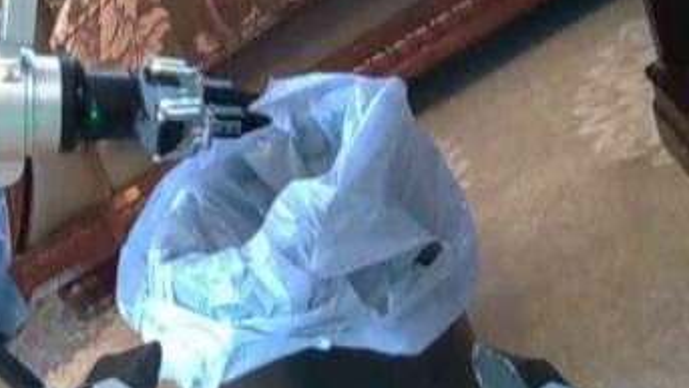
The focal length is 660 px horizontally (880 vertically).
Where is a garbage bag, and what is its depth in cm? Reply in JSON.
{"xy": [316, 232], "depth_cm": 44.0}
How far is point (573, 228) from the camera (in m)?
0.754
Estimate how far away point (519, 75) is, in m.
1.102
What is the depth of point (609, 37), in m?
1.034
